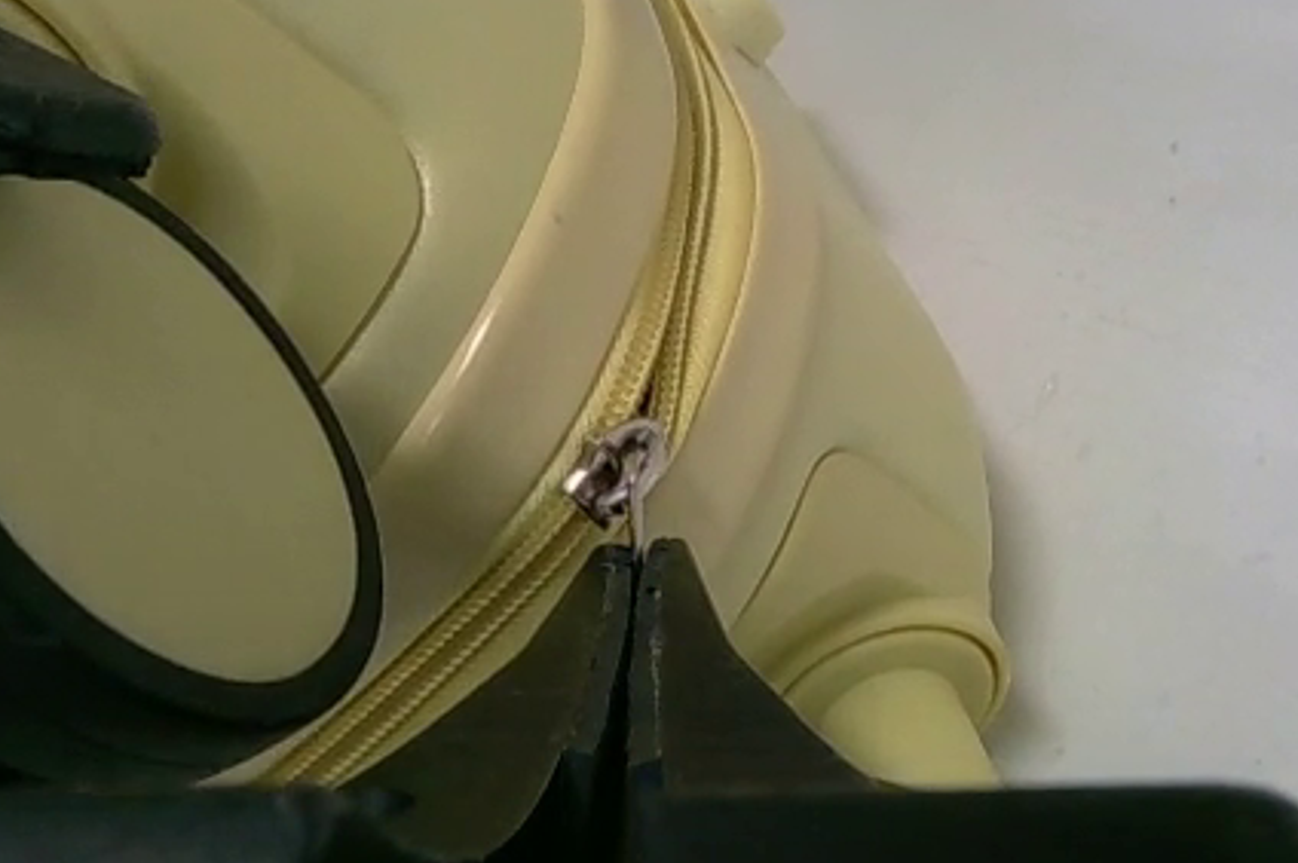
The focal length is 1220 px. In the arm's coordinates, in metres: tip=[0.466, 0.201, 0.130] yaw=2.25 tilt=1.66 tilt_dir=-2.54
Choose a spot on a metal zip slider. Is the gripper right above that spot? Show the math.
Metal zip slider: pixel (610, 469)
Where the gripper would land: (649, 566)
Offset right in the image ≈ 0.004 m
Offset up in the image ≈ 0.005 m
Image right, in the arm's axes = (cos(yaw), sin(yaw)) = (cos(2.25), sin(2.25)) = (-0.628, 0.778)
Image up, in the arm's axes = (-sin(yaw), cos(yaw)) = (-0.778, -0.628)
Move = offset right × image right + offset up × image up = 0.004 × (-0.628, 0.778) + 0.005 × (-0.778, -0.628) = (-0.006, 0.000) m
New position = tip + move = (0.466, 0.201) + (-0.006, 0.000) = (0.460, 0.201) m
Length of the move = √((-0.006)² + 0.000²) = 0.006 m
Lined up (within 0.02 m)? 0.006 < 0.02, so yes
